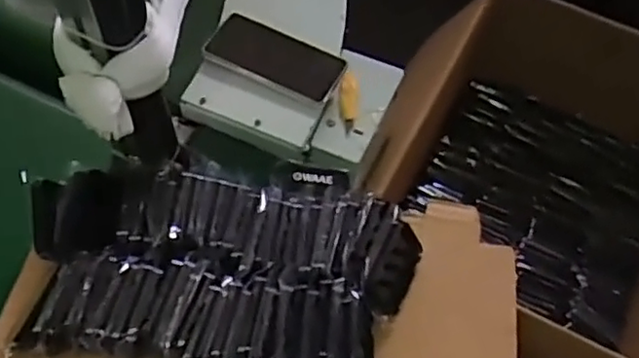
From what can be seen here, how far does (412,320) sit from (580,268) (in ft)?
1.669

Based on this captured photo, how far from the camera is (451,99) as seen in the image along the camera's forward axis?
1119 millimetres

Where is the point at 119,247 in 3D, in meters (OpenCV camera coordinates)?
(-0.191, 0.066, 0.628)

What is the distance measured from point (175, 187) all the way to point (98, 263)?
0.106 m

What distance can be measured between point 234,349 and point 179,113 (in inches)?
12.36

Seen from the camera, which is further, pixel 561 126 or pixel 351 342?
pixel 561 126

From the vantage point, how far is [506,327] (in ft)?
2.086

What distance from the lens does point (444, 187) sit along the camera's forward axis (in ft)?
3.734

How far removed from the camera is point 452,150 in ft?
3.759

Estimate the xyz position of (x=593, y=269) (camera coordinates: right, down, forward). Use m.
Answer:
(0.432, 0.144, 1.035)

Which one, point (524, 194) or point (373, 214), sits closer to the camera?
point (373, 214)

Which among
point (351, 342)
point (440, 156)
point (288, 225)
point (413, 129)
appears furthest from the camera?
point (440, 156)

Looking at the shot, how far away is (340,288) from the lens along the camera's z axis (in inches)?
24.26

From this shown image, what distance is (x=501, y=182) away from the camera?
3.549 feet

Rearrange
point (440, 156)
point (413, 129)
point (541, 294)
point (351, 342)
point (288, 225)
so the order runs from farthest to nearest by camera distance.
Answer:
1. point (440, 156)
2. point (541, 294)
3. point (413, 129)
4. point (288, 225)
5. point (351, 342)

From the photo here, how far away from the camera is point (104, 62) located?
0.547m

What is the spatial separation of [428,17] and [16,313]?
165.8 centimetres

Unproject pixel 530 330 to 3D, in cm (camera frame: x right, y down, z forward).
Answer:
(26.2, 18.8, 81.5)

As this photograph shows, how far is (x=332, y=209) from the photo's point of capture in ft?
2.162

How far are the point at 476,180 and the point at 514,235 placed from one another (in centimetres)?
10.9

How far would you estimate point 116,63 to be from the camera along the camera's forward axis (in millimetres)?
535

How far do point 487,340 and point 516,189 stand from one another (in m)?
0.493

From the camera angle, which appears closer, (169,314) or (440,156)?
(169,314)
